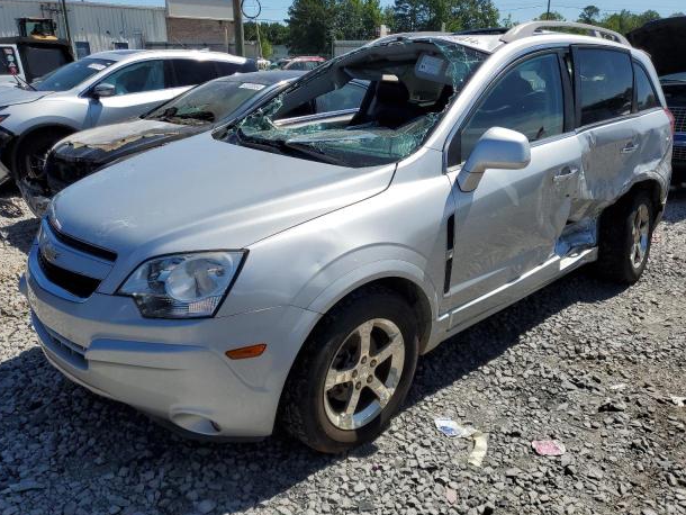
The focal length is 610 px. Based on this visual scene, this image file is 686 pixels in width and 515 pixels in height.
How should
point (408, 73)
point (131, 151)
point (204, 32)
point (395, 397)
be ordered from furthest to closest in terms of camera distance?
point (204, 32)
point (131, 151)
point (408, 73)
point (395, 397)

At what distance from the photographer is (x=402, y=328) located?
2674mm

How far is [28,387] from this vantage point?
311cm

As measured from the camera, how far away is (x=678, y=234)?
6.21m

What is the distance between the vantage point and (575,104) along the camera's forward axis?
143 inches

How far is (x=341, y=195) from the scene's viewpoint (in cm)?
251

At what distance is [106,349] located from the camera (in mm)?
2199

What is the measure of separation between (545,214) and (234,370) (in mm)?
2004

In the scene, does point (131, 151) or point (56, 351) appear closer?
point (56, 351)

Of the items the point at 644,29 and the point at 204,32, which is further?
the point at 204,32

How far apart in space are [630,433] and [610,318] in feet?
4.48

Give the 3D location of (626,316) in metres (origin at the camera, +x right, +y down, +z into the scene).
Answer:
(1.97, 0.41, 4.21)

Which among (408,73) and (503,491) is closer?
(503,491)

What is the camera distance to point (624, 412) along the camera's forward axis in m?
3.10

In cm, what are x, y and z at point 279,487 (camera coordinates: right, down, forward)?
(-26, 94, 249)

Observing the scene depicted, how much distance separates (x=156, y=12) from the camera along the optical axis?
43.2 m

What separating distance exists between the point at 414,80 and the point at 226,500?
2.64m

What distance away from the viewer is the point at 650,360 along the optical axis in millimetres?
3638

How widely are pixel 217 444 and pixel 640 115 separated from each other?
3627 millimetres

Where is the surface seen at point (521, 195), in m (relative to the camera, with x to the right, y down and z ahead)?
(0.91, -0.32, 3.12)

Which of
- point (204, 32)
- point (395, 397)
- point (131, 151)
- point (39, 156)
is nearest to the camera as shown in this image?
point (395, 397)

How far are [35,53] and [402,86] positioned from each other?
31.5 feet

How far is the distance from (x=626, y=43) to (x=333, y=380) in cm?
363
